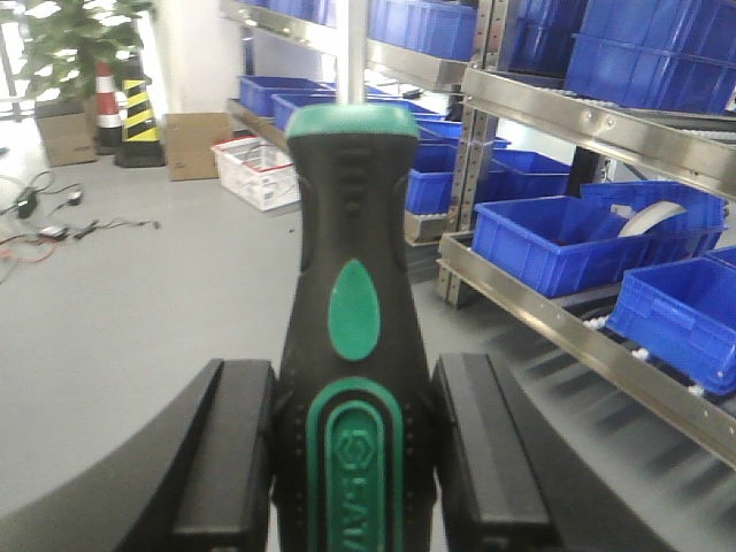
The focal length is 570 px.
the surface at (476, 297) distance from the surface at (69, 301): 1.5 m
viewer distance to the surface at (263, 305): 2.1 m
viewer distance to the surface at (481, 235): 1.8 m
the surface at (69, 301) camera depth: 2.1 m
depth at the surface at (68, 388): 1.7 m
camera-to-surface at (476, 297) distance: 2.2 m
